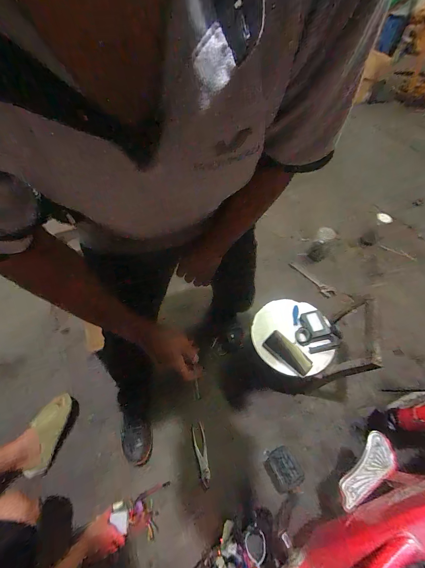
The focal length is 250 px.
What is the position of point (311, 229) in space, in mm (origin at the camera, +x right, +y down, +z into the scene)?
(545, -289, 1339)

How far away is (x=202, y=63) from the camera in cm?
14.7

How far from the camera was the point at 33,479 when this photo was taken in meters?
0.739

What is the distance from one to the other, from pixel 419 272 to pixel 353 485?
127.1cm

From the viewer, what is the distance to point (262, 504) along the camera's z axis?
0.735m

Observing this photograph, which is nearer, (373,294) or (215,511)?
(215,511)

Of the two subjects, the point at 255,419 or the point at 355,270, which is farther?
the point at 355,270

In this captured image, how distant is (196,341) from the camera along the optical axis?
1.062 m

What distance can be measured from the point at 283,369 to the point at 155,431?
49.9 centimetres

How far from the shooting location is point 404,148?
1.495 meters

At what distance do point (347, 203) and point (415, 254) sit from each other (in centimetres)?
49.0

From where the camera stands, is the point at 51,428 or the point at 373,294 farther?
the point at 373,294

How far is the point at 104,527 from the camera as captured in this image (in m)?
0.684

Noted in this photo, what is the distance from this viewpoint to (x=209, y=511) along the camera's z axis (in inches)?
28.18

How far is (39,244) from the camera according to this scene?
0.301m

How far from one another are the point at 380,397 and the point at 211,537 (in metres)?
0.781

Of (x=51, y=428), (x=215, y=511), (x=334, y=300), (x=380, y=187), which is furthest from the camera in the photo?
(x=380, y=187)

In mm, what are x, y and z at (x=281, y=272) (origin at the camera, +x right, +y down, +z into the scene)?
(387, -58, 1366)

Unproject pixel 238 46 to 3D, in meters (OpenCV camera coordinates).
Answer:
(0.015, -0.127, 0.137)

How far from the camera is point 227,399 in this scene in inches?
37.49

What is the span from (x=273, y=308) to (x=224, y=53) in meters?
0.841

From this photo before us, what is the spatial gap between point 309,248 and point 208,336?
72.8 centimetres

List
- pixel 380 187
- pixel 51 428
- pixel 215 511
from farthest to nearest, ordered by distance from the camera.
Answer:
pixel 380 187, pixel 51 428, pixel 215 511
